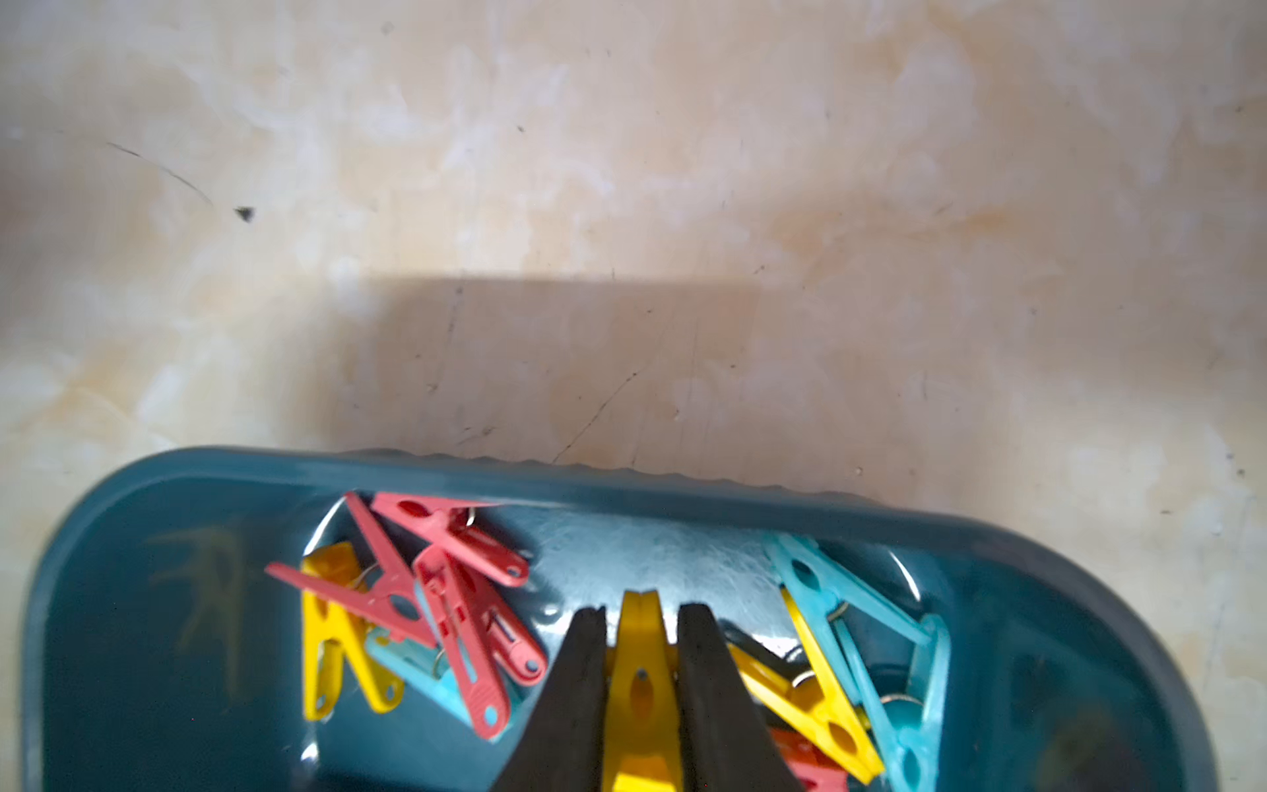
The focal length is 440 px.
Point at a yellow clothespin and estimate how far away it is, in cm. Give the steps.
Pixel: (641, 659)
Edges: (608, 691), (675, 691)
Size in the image = 675 - 608 = 67 px
Real size ≈ 1.1 cm
Depth = focal length · real size / size in the image = 440 · 1.1 / 67 = 7.2 cm
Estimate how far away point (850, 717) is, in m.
0.13
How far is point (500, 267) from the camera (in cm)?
15.6
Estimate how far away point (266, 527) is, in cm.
14.7
